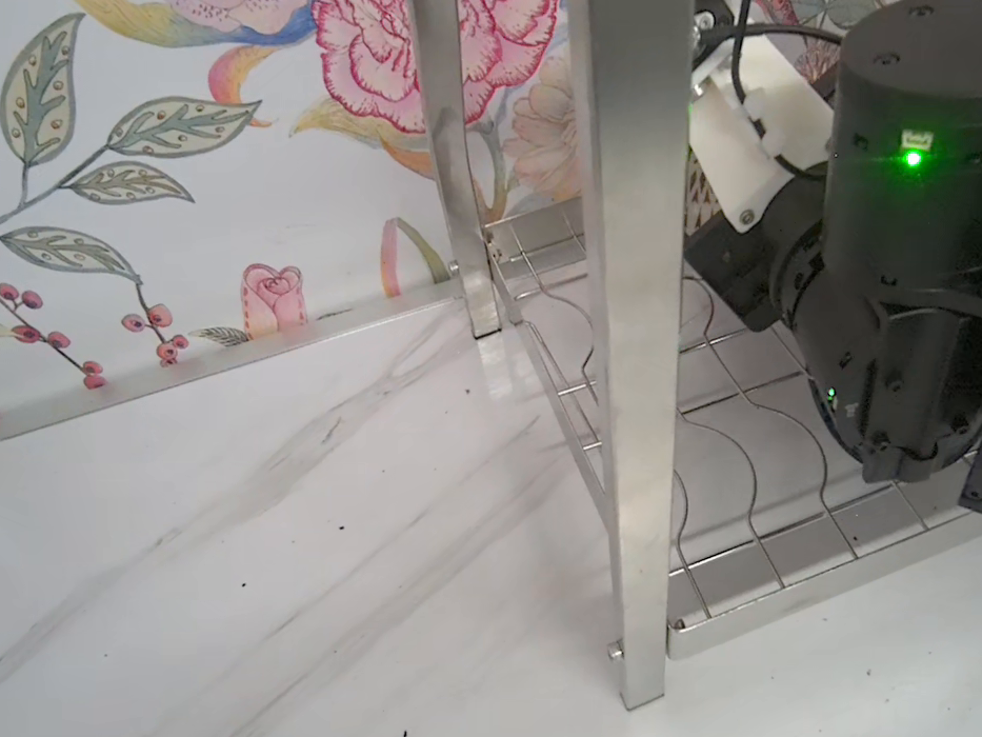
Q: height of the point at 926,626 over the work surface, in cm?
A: 0.0
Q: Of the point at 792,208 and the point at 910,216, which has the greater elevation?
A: point at 910,216
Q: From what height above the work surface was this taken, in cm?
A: 34.5
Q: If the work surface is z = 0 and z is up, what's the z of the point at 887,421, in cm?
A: 14.8
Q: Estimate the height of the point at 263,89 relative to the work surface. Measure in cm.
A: 13.8
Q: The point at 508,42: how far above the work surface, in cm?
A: 12.5
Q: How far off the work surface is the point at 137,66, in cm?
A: 16.7
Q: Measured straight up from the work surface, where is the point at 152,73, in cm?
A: 16.1
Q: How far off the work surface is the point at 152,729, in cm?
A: 0.0
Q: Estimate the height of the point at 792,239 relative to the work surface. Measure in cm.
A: 15.9
